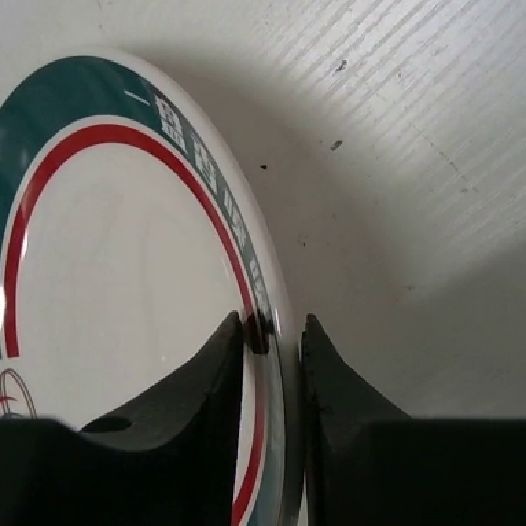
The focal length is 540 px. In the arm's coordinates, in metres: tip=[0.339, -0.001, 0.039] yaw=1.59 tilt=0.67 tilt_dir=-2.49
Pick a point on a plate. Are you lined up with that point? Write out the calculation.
Plate: pixel (114, 238)
Going straight down, the gripper lands at: (277, 327)
Offset right in the image ≈ -0.078 m
Offset up in the image ≈ 0.007 m
Image right, in the arm's axes = (cos(yaw), sin(yaw)) = (cos(1.59), sin(1.59)) = (-0.019, 1.000)
Image up, in the arm's axes = (-sin(yaw), cos(yaw)) = (-1.000, -0.019)
Move = offset right × image right + offset up × image up = -0.078 × (-0.019, 1.000) + 0.007 × (-1.000, -0.019) = (-0.006, -0.078) m
Goal = tip + move = (0.339, -0.001) + (-0.006, -0.078) = (0.333, -0.079) m
Length of the move = √((-0.006)² + (-0.078)²) = 0.078 m
Lined up (within 0.02 m)? 0.078 ≥ 0.02, so no
